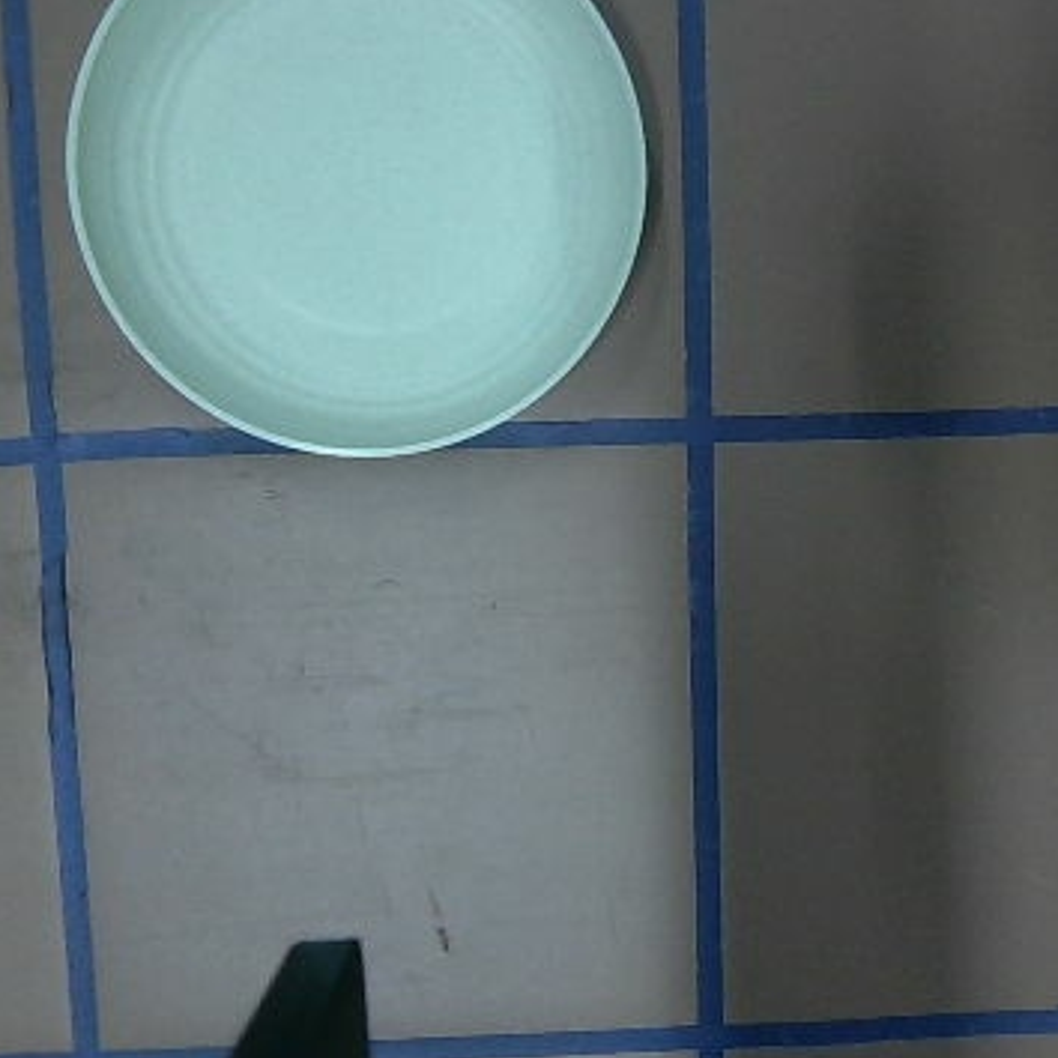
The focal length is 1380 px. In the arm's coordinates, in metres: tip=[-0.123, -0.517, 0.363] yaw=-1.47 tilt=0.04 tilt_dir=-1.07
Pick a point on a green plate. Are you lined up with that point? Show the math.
Green plate: at (354, 130)
Where the gripper would land: (667, 536)
Error right in the picture: about -0.112 m
Error up in the picture: about 0.150 m
Picture right, in the arm's axes = (cos(yaw), sin(yaw)) = (cos(-1.47), sin(-1.47)) = (0.101, -0.995)
Picture up, in the arm's axes = (-sin(yaw), cos(yaw)) = (0.995, 0.101)
Move = error right * picture right + error up * picture up = -0.112 * (0.101, -0.995) + 0.150 * (0.995, 0.101) = (0.138, 0.127) m
New position = tip + move = (-0.123, -0.517) + (0.138, 0.127) = (0.015, -0.390) m
Distance to move = sqrt(0.138^2 + 0.127^2) = 0.188 m
Lined up (within 0.02 m)? 0.188 >= 0.02, so no
